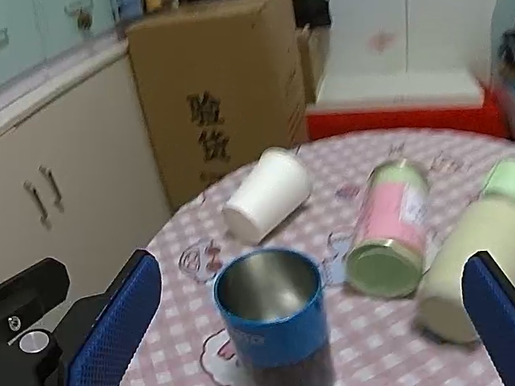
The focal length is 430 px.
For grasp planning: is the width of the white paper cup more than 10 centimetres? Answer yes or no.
no
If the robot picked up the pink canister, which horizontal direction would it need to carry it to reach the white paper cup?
left
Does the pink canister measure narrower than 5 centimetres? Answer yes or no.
no
